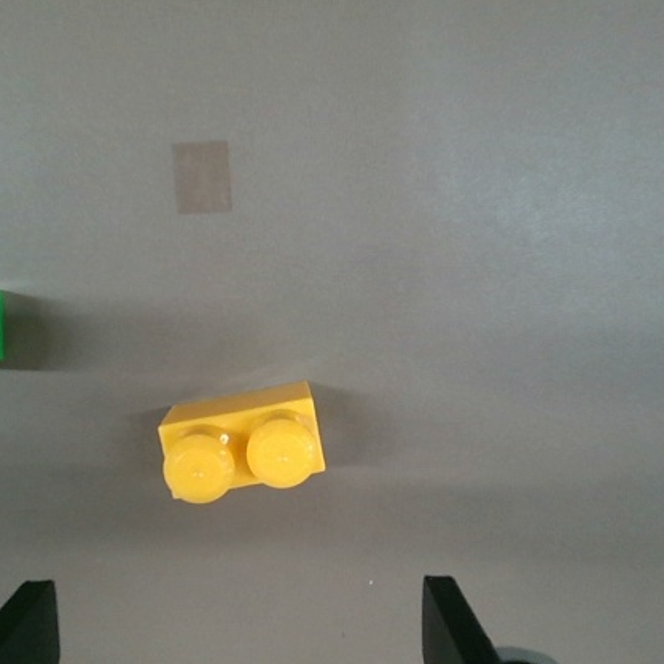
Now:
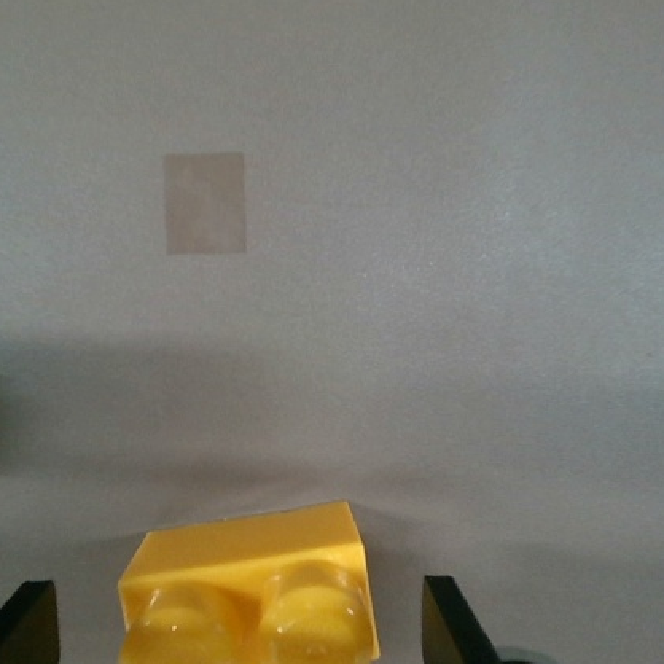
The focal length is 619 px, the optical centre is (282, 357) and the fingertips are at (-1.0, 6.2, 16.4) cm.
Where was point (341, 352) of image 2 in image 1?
[300, 279]
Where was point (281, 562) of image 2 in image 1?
[261, 412]
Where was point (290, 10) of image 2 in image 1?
[256, 36]
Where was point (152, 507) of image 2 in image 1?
[174, 387]
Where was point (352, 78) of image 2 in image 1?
[301, 85]
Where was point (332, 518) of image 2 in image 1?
[295, 389]
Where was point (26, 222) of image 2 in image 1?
[77, 193]
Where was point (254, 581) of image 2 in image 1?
[244, 422]
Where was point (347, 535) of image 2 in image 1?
[304, 396]
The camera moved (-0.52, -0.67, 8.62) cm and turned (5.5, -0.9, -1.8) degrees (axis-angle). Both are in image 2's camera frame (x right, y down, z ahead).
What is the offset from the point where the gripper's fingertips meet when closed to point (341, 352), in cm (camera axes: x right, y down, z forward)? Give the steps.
Same point in image 1: (300, 279)
Lens distortion: small
Corrected for the turn = (300, 279) rotated by (-5.5, 0.9, 1.8) degrees = (311, 340)
Shift in x = 311 - 341 = -30 px
Pixels from centre = 311 - 282 = 29 px
Depth = (focal length × move right - pixels from centre × move ahead) / shift = (619 × (-0.52) - 29 × 8.62) / (-30) = (-321.88 - 249.98) / (-30) = -571.86 / (-30) = 19.1 cm
Right of the camera = (x - centre x) × depth / focal length = (341 - 282) × 19.1 / 619 = 1.8 cm
Down from the camera = (y - centre y) × depth / focal length = (352 - 357) × 19.1 / 619 = -0.2 cm
Offset = (right, down, depth) - fingertips = (1.8, -0.2, 19.1) - (-1.0, 6.2, 16.4) = (2.8, -6.4, 2.7) cm
Would closing now pinch that exact spot? no
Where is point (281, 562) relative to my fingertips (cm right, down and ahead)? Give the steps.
Same point in image 1: (261, 412)
Lens distortion: small
Corrected for the turn = (261, 412) rotated by (-5.5, 0.9, 1.8) degrees = (268, 472)
Shift in y = 472 - 562 = -90 px
Pixels from centre = 472 - 357 = 115 px
Depth = (focal length × move down - pixels from centre × move ahead) / shift = (619 × (-0.67) - 115 × 8.62) / (-90) = (-414.73 - 991.3) / (-90) = -1406.03 / (-90) = 15.6 cm
Right of the camera = (x - centre x) × depth / focal length = (281 - 282) × 15.6 / 619 = 0.0 cm
Down from the camera = (y - centre y) × depth / focal length = (562 - 357) × 15.6 / 619 = 5.2 cm
Offset = (right, down, depth) - fingertips = (0.0, 5.2, 15.6) - (-1.0, 6.2, 16.4) = (1.0, -1.0, -0.8) cm
Would closing now pinch that exact spot? maybe
